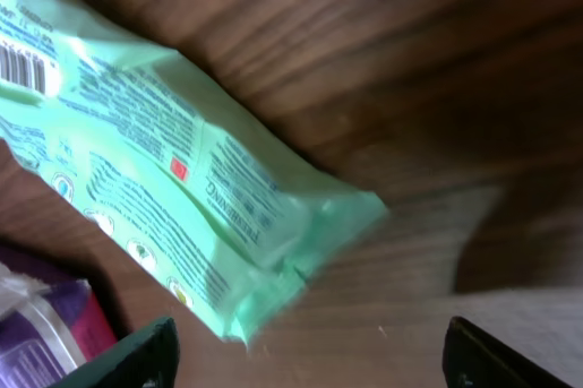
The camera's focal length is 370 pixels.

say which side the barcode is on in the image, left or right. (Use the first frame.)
Left.
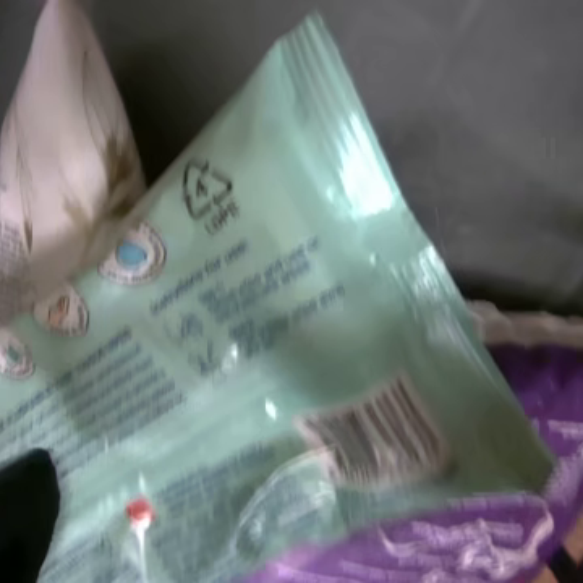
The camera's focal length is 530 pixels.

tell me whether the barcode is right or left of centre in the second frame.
Right.
